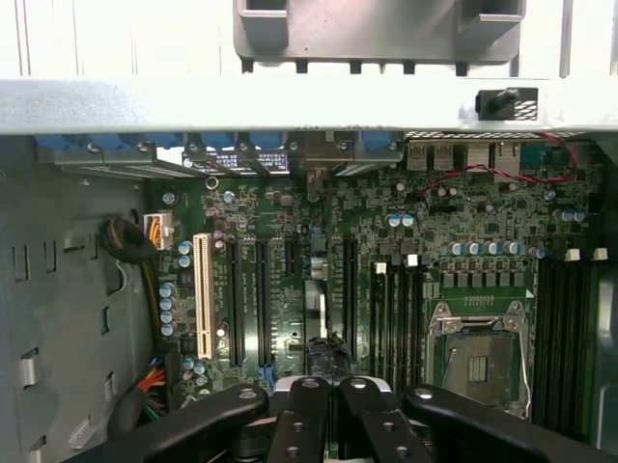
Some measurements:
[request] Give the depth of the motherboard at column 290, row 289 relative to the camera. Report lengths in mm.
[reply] 271
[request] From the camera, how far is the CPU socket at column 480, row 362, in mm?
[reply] 279
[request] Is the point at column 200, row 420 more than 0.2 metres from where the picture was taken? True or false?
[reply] false
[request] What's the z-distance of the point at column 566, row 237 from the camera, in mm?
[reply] 275
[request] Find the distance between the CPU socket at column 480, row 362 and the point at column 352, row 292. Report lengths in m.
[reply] 0.110
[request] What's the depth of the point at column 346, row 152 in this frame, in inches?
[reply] 6.2
